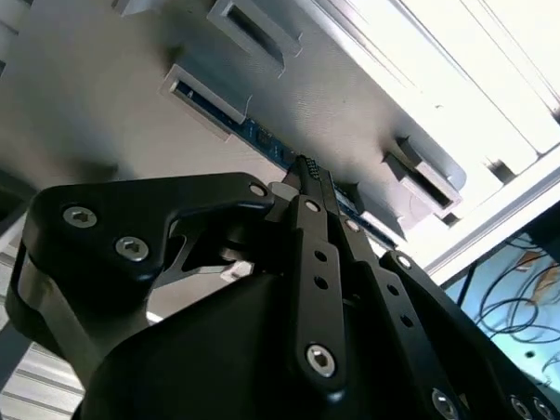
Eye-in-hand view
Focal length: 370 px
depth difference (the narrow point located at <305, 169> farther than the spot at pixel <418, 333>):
0.070 m
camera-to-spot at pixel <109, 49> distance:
0.161 m
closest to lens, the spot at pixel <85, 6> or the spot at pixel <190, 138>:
The spot at pixel <85, 6>
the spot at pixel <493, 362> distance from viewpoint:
0.089 m
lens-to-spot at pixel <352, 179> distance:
0.200 m
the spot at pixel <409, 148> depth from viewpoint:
0.180 m
